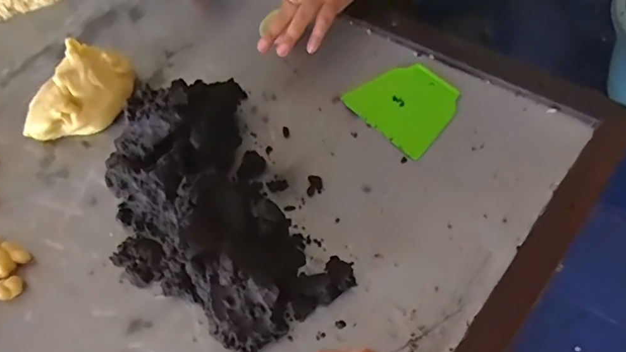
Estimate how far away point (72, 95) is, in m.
0.556
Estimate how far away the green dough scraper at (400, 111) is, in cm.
59.0
